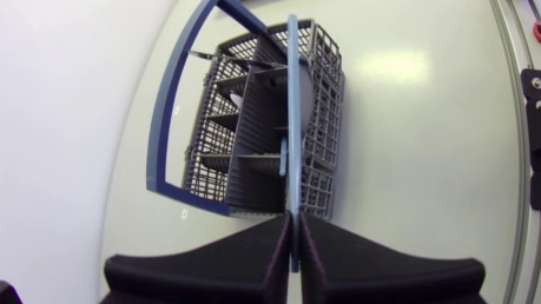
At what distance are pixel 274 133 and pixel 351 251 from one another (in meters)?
0.274

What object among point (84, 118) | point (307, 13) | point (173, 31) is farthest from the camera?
point (173, 31)

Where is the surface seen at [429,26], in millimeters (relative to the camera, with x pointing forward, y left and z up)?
(310, -229, 186)

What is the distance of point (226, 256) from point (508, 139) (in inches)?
13.11

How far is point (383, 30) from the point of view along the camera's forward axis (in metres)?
0.349

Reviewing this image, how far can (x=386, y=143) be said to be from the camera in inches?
12.15

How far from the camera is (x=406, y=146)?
0.293m

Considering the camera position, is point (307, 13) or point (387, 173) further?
point (307, 13)

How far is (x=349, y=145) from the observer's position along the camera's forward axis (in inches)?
13.16

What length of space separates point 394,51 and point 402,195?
0.665 ft

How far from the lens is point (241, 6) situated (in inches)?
10.40

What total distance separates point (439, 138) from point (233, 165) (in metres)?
0.239

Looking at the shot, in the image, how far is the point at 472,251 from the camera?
21.7 cm

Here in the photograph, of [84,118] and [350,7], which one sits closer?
[350,7]

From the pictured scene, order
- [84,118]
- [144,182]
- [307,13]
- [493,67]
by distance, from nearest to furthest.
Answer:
[493,67] < [307,13] < [144,182] < [84,118]

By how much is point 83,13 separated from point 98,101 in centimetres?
27.2

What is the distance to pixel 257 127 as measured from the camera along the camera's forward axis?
0.304 metres

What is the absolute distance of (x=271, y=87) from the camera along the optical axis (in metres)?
0.320

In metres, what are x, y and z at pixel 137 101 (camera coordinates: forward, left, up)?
(0.702, 0.390, 0.143)

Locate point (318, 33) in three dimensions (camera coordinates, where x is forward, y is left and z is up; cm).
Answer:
(27.7, -5.3, 13.4)

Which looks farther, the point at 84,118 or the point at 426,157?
the point at 84,118

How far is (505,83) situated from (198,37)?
0.646m

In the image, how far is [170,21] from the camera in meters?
0.760
